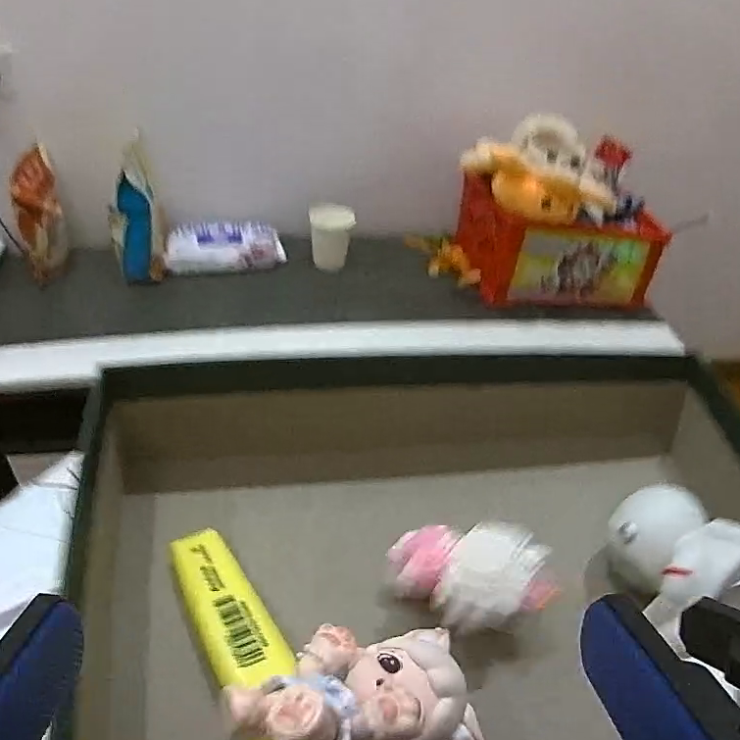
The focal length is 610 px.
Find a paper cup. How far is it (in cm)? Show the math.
Location: (332, 237)
Edges: (331, 204), (335, 272)
Size in the image = sqrt((335 - 331)^2 + (272 - 204)^2) = 68 px
True size ≈ 11.3 cm
Distance from the camera = focal length * true size / size in the image = 610 * 11.3 / 68 = 101.4 cm
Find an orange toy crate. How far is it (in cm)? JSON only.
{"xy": [558, 252], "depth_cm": 87.8}
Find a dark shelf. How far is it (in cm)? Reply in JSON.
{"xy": [244, 291], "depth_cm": 91.5}
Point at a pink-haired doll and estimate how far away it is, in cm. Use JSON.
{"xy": [371, 703], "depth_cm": 15.3}
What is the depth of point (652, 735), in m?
0.075
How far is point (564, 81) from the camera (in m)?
0.894
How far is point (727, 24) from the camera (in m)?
0.795
